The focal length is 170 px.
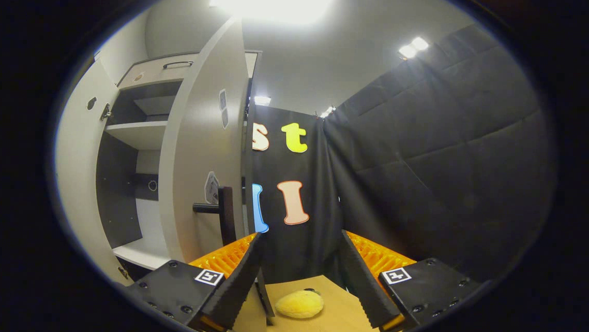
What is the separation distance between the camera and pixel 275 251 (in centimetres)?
84.0

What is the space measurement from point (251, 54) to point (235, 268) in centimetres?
58.1

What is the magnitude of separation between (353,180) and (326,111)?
0.850 m

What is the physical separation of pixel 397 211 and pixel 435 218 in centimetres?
21.5

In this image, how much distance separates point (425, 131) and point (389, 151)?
0.758 ft

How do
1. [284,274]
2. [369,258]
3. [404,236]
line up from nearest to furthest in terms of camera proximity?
[369,258]
[404,236]
[284,274]

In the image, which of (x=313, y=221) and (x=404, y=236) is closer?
(x=404, y=236)

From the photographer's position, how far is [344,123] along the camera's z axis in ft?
3.428

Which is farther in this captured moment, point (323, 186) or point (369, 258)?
point (323, 186)

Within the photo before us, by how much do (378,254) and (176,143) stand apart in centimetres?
19.8

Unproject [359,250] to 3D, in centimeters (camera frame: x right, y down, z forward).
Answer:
(4.9, 7.3, 10.3)

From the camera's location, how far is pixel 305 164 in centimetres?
107.7

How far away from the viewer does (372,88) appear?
2.670 feet

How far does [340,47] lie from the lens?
118.1 centimetres

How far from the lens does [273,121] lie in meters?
1.095

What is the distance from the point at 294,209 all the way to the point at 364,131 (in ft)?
2.168

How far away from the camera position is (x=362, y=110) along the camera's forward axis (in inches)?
35.23

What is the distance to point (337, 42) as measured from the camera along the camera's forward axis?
111.8 centimetres

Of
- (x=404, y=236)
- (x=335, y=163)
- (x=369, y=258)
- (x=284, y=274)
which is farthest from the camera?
(x=335, y=163)

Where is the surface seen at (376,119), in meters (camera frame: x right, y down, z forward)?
(0.453, -0.290, 0.803)

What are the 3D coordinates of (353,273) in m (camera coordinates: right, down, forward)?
(0.041, 0.086, 0.087)

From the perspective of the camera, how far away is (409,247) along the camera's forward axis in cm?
57.8

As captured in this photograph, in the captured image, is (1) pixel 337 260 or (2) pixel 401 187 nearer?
(2) pixel 401 187
